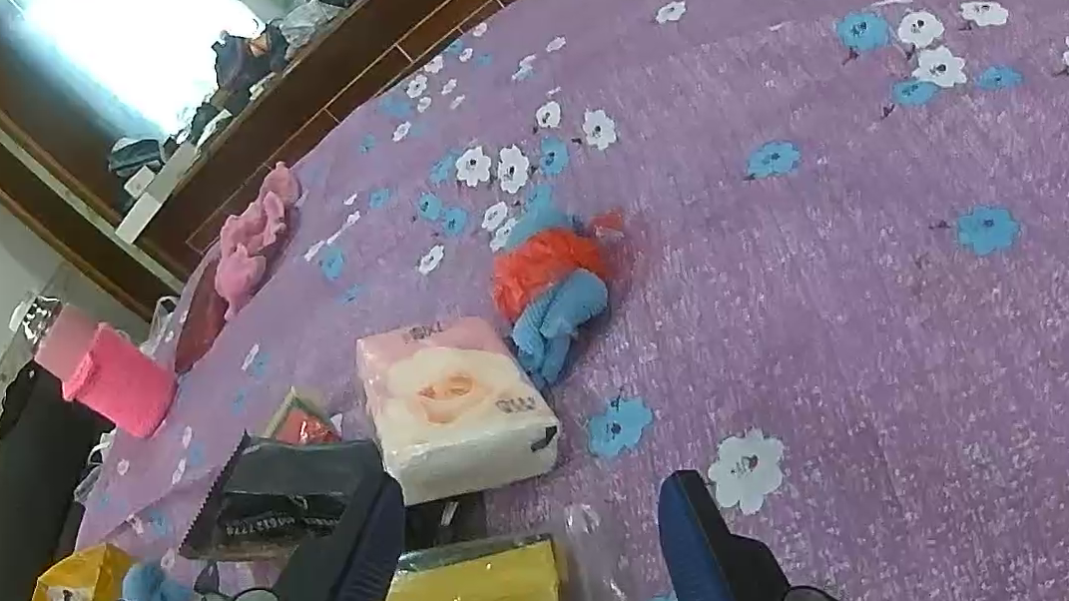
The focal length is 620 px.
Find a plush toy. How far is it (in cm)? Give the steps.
Position in the image: (551, 273)
Endpoints: (495, 257), (588, 321)
Span in the image = sqrt((588 - 495)^2 + (321 - 257)^2) = 113 px
Real span ≈ 4.2 cm
Depth = focal length * real span / span in the image = 620 * 4.2 / 113 = 23.0 cm
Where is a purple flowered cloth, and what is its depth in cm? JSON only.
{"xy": [989, 317], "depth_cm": 12.7}
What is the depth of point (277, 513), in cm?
21.9
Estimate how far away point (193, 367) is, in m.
0.54
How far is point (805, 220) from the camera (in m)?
0.19
